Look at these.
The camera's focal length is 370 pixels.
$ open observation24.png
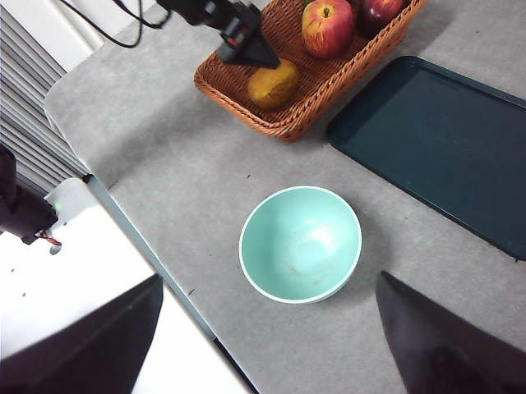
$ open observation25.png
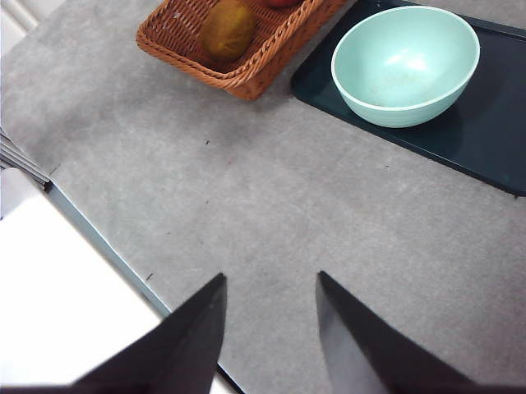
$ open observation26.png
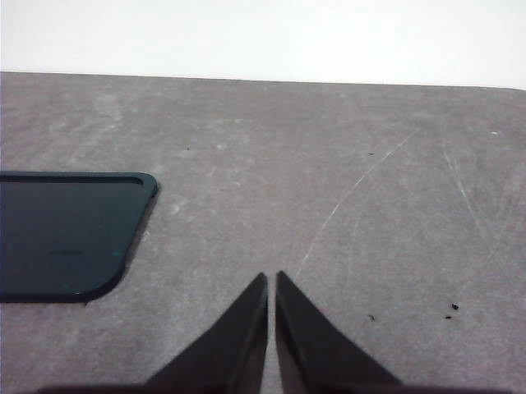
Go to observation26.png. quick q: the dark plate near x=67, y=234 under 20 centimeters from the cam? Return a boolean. False
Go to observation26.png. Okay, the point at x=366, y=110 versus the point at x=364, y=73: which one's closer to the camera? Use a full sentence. Depth-wise, of the point at x=366, y=110 and the point at x=364, y=73, the nearer is the point at x=366, y=110.
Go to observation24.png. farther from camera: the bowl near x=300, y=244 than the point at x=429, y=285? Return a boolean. True
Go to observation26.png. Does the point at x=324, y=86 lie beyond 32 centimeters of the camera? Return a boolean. True
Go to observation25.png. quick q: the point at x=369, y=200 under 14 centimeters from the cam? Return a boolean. False
